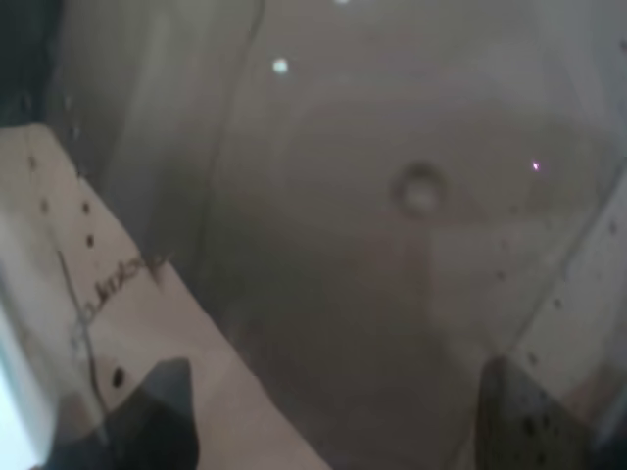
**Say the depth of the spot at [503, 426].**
I'd estimate 10.1 cm.

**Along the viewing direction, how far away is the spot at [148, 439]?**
That's 9.5 cm.

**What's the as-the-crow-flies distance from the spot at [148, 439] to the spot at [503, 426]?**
Somewhere around 5.8 cm.

